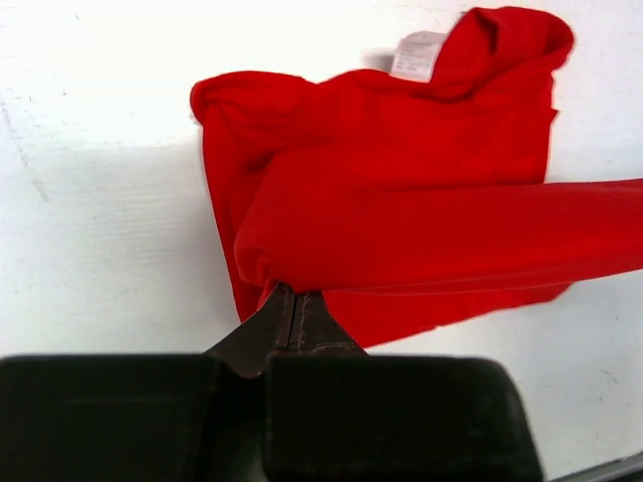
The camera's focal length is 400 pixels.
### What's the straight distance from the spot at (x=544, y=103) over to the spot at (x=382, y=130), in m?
Roughly 0.133 metres.

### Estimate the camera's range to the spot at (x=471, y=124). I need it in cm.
It's 27.9 centimetres away.

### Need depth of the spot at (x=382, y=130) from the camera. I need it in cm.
26.3 centimetres from the camera.

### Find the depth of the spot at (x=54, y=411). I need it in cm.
I'd say 3.2 centimetres.

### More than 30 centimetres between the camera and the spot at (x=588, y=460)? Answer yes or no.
Yes.

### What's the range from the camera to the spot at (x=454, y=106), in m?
About 0.271 metres from the camera.

